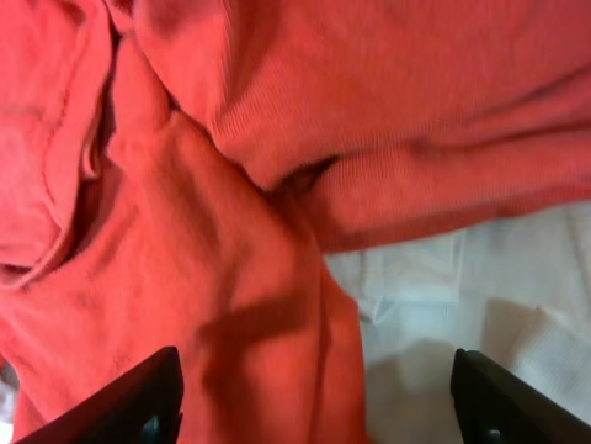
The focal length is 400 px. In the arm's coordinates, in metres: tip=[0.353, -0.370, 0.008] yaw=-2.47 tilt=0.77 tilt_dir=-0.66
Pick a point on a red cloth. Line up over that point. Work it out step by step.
Red cloth: pixel (331, 127)
Going straight down, the gripper lands at: (328, 367)
Error right in the image: about 0.006 m
Error up in the image: about 0.050 m
Image right, in the arm's axes = (cos(yaw), sin(yaw)) = (cos(-2.47), sin(-2.47)) = (-0.783, -0.622)
Image up, in the arm's axes = (-sin(yaw), cos(yaw)) = (0.622, -0.783)
Move = error right * image right + error up * image up = 0.006 * (-0.783, -0.622) + 0.050 * (0.622, -0.783) = (0.026, -0.043) m
Target = tip + move = (0.353, -0.370) + (0.026, -0.043) = (0.379, -0.413) m
Distance to move = sqrt(0.026^2 + (-0.043)^2) = 0.050 m
Already lined up (within 0.02 m)? 0.050 >= 0.02, so no
